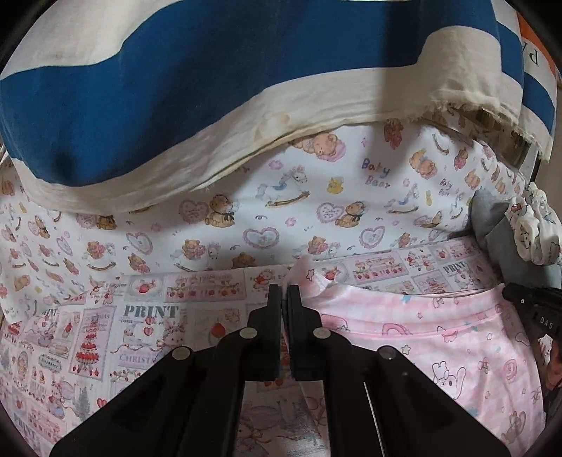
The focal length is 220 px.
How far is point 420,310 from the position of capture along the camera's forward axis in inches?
6.30

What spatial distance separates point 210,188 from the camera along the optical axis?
172 millimetres

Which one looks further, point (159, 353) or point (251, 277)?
point (251, 277)

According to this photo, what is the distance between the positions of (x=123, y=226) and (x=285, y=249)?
0.170 m

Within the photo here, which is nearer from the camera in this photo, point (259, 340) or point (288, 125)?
point (259, 340)

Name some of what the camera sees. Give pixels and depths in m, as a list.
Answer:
- teddy-bear blanket [246, 218]: 0.198 m
- pink pants [438, 338]: 0.136 m

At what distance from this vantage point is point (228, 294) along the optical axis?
0.564 ft

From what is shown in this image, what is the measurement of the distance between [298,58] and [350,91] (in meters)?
0.046

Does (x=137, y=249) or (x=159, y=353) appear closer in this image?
(x=159, y=353)

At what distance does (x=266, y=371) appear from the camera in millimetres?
66

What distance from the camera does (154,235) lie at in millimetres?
185

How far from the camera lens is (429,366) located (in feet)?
0.387

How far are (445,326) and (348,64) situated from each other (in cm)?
23.4

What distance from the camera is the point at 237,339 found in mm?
72

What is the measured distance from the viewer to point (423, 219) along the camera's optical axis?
228 mm

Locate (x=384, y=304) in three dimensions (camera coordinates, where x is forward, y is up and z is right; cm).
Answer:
(16.4, -6.0, 9.0)

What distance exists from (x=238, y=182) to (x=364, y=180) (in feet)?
0.363

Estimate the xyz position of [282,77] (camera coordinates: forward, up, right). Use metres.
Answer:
(0.110, 0.099, 0.001)
